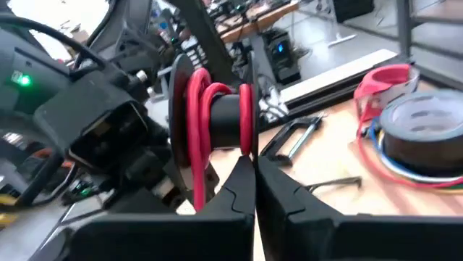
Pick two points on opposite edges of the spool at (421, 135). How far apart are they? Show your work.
Physical span ≈ 11.6 cm
Edges: (421, 93), (421, 172)
Span in the image = 172 - 93 = 79 px
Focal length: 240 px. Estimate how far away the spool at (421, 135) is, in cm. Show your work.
Depth = focal length · physical span / span in the image = 240 · 11.6 / 79 = 35.2 cm
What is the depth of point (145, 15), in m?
0.285
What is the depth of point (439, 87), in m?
0.436
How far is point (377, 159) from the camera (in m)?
0.380
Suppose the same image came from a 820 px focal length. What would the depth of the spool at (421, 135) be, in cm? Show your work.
Depth = focal length · physical span / span in the image = 820 · 11.6 / 79 = 120.4 cm
